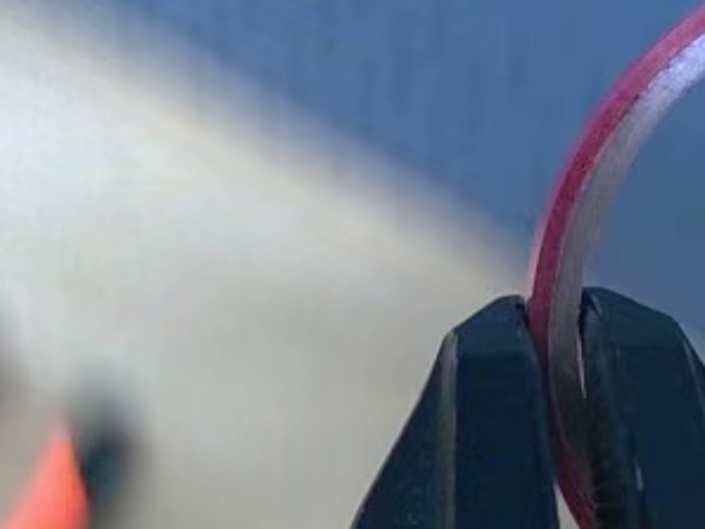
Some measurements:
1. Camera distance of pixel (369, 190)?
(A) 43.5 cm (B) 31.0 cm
(B) 31.0 cm
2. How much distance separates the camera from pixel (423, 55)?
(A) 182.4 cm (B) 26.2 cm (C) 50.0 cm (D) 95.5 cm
(B) 26.2 cm
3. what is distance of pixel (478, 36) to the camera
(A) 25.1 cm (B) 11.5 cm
(A) 25.1 cm
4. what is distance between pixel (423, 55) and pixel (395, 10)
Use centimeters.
1.6 cm
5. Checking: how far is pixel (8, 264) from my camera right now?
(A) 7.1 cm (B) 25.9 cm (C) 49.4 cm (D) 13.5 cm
(B) 25.9 cm
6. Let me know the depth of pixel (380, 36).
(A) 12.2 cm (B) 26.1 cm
(B) 26.1 cm
